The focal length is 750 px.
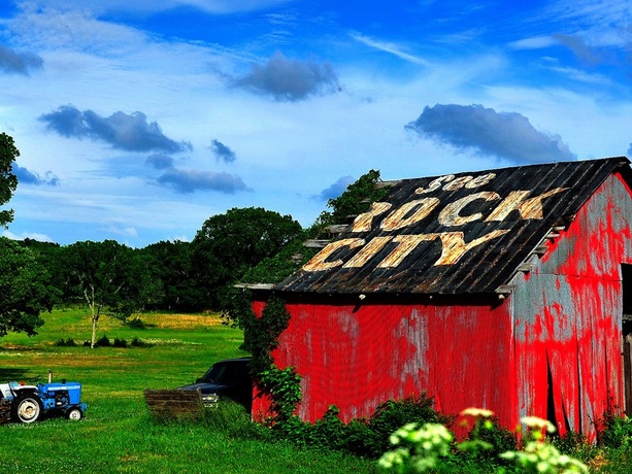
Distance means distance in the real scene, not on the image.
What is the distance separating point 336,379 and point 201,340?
2279 inches

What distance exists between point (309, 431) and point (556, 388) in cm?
583

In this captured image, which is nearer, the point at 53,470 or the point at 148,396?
the point at 53,470

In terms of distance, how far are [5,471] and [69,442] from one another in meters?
3.89

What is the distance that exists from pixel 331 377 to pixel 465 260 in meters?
4.32

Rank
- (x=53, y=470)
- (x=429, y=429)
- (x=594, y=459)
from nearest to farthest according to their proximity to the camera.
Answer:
1. (x=429, y=429)
2. (x=53, y=470)
3. (x=594, y=459)

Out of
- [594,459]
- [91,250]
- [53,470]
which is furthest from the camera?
[91,250]

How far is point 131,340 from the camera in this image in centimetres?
6776

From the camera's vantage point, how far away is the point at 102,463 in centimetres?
1552

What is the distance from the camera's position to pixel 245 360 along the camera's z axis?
76.8ft

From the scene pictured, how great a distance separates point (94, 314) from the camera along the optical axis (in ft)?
225

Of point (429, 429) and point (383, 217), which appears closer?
point (429, 429)

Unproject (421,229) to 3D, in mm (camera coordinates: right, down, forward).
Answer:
(2830, -190, 20769)

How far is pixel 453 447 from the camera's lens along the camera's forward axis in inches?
652

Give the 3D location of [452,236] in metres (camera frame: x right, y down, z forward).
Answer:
(3.45, 0.01, 19.59)

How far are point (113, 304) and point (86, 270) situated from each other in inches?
177

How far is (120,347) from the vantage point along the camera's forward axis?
63.1 m

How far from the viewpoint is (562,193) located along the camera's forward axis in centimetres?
1971

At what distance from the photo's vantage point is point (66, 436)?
62.5ft

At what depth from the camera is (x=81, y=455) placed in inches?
643

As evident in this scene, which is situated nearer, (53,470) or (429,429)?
(429,429)

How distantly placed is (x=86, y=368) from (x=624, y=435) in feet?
110

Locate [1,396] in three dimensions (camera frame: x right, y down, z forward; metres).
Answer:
(-9.66, 4.89, 21.91)
